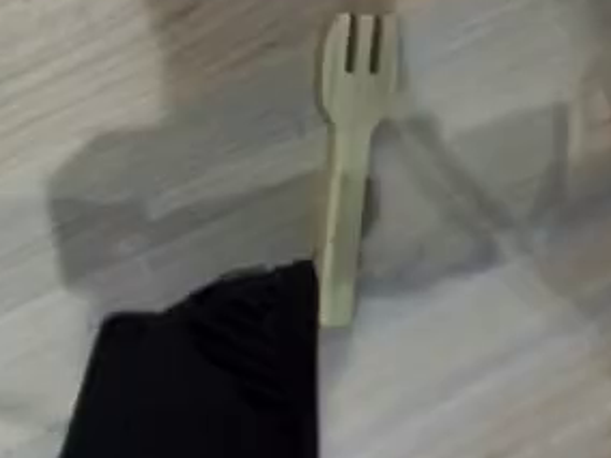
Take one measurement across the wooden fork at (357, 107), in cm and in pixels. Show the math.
Real size ≈ 9.5 cm
Edges: (357, 13), (357, 276)
Apparent size = 276 − 13 = 263 px
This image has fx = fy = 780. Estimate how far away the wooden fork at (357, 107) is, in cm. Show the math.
Distance = focal length × real size ÷ apparent size = 780 × 9.5 ÷ 263 = 28.2 cm
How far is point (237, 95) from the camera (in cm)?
25.6
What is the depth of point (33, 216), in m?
0.247
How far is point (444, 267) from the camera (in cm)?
30.6
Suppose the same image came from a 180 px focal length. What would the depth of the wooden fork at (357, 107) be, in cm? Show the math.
Distance = focal length × real size ÷ apparent size = 180 × 9.5 ÷ 263 = 6.5 cm
